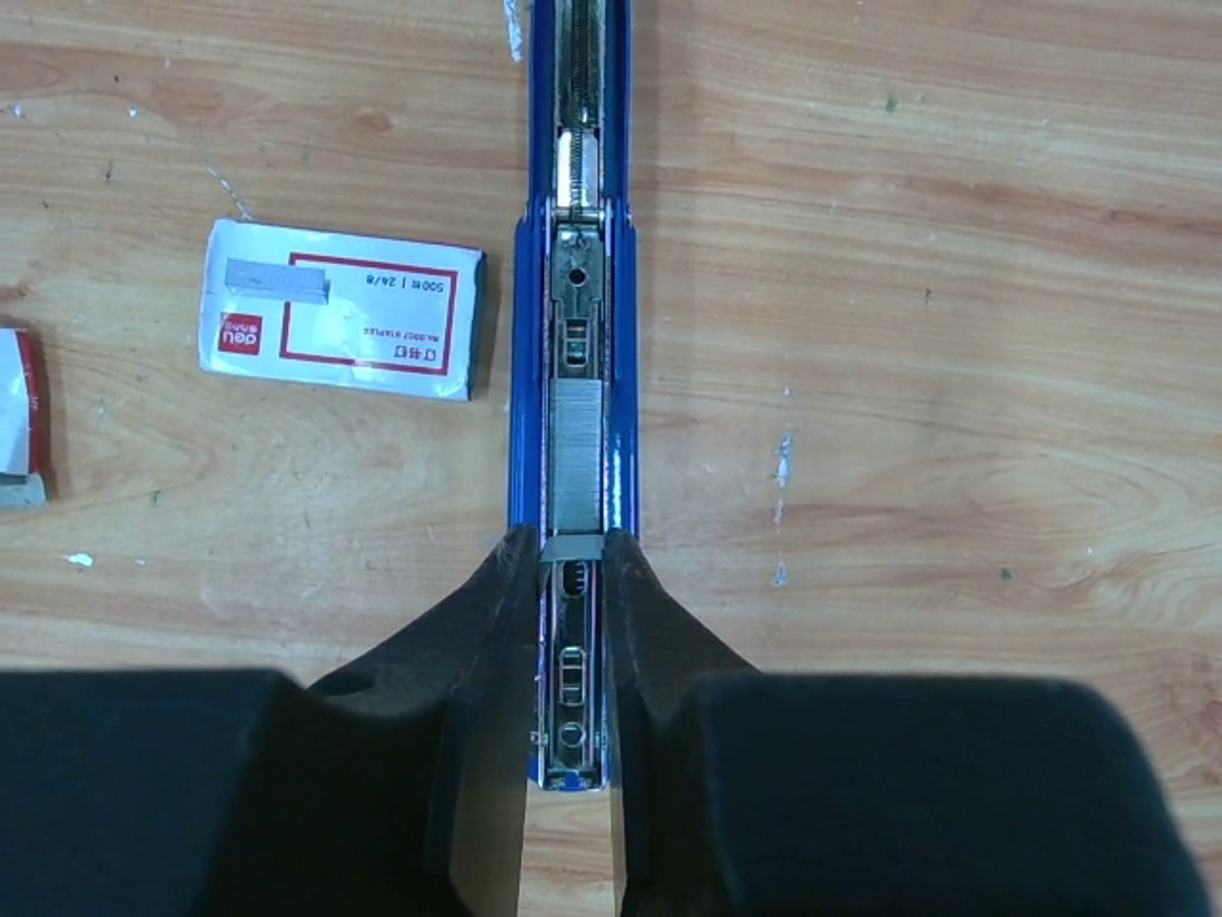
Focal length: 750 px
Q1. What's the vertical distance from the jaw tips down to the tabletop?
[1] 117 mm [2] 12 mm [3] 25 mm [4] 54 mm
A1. 4

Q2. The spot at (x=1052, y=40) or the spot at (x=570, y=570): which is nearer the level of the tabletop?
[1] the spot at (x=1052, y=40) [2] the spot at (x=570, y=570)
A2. 1

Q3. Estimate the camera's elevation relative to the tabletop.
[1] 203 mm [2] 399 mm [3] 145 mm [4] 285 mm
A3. 1

